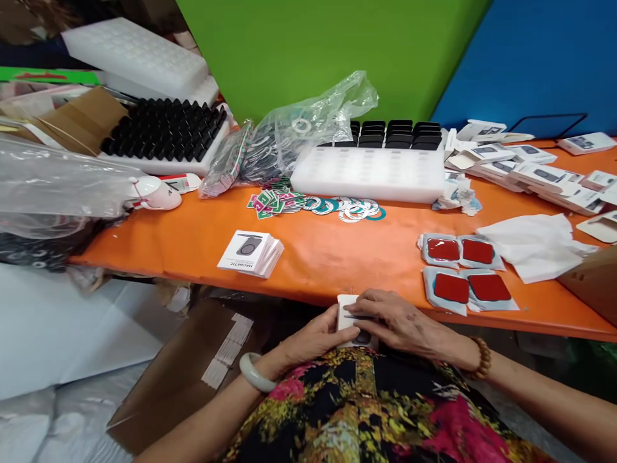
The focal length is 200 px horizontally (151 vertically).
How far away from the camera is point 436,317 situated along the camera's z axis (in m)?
0.38

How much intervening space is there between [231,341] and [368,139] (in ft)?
3.73

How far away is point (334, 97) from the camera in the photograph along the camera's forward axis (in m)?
0.41

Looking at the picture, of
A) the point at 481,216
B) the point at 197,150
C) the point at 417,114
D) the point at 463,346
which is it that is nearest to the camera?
the point at 463,346

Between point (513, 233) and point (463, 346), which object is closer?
point (463, 346)

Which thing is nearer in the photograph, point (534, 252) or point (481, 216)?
point (534, 252)

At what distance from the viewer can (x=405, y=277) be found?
0.38 m

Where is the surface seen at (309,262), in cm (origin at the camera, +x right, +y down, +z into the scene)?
(0.2, 8.7, 42.4)

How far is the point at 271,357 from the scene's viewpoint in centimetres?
26.8

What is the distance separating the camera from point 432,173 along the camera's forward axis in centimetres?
43.8

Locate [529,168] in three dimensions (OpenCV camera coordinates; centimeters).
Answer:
(48.4, -18.2, 43.3)

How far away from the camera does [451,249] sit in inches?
15.48

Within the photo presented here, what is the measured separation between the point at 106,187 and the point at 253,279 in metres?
0.40

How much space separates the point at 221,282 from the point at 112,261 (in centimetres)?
30.1

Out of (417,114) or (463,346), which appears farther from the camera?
(417,114)

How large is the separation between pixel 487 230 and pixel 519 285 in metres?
0.14

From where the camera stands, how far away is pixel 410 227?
17.61 inches

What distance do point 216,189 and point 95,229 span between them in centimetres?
33.9

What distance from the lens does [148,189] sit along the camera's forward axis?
478 mm

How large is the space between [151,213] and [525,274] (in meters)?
0.87

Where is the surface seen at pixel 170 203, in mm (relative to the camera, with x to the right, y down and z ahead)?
(-360, -97, 535)

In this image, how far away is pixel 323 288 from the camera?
1.276 ft

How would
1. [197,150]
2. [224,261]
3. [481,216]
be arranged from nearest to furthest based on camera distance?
[224,261] < [481,216] < [197,150]
